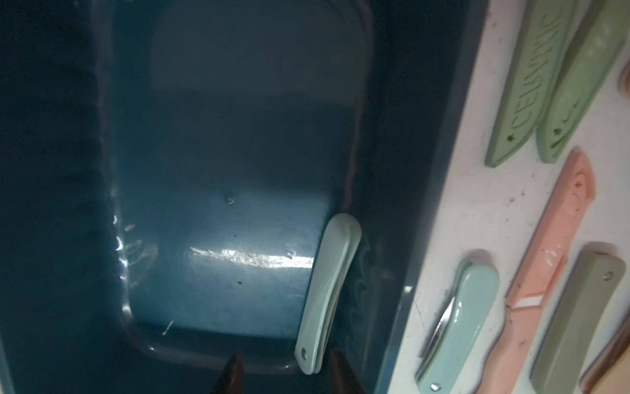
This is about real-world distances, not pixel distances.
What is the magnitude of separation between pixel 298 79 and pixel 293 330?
0.467 feet

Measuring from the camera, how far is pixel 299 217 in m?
0.16

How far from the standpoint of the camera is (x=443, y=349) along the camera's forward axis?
18.3 centimetres

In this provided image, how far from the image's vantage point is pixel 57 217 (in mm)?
127

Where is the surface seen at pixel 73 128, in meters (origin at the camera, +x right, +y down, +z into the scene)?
(-0.123, -0.032, 0.132)

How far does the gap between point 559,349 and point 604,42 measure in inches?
6.40

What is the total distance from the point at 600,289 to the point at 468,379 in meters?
0.10

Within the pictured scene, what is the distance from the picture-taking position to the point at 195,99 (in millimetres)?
144

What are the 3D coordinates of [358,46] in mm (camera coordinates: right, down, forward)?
(21, -68, 142)

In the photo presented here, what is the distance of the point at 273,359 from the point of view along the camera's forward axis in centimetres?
17.7

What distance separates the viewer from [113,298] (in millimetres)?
165

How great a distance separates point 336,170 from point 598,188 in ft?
0.48

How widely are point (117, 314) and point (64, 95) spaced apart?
126mm

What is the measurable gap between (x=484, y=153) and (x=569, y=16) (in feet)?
0.21

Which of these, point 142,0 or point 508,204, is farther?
point 508,204

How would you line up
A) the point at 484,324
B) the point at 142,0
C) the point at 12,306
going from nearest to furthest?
the point at 12,306, the point at 142,0, the point at 484,324

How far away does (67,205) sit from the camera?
13.2cm

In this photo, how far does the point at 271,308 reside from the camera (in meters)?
0.17

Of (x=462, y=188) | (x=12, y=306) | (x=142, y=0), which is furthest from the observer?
(x=462, y=188)

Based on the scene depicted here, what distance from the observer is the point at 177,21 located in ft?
0.45

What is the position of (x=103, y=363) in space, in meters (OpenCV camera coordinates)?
(-0.130, 0.095, 0.153)

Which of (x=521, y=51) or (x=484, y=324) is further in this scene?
(x=484, y=324)
